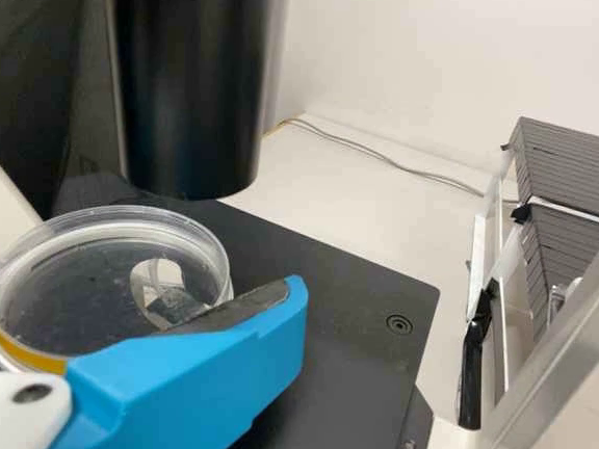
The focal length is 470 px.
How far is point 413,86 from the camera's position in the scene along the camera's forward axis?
0.782 meters

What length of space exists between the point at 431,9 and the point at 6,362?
735mm

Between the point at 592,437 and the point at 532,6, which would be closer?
the point at 592,437

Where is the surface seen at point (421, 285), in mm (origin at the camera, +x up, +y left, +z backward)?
(-32, -65, -249)

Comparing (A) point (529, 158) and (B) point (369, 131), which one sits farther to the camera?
(B) point (369, 131)

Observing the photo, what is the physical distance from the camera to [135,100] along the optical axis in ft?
0.425

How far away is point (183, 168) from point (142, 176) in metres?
0.013

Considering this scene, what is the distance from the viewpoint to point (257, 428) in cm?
17.4

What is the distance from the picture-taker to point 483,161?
0.791 meters

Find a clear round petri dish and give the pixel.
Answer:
(103, 287)

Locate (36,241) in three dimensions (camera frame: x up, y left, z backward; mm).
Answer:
(-8, 115, -207)

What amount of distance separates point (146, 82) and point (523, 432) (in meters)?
0.148

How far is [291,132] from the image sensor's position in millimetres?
831

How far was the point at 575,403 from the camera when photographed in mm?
119

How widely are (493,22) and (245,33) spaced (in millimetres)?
688

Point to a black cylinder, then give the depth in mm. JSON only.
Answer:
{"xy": [198, 79], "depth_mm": 126}

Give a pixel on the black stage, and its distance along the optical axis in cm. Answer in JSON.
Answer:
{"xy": [354, 298], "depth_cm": 23.5}

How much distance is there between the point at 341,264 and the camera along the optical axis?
10.09 inches

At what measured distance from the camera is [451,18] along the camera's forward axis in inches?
28.03
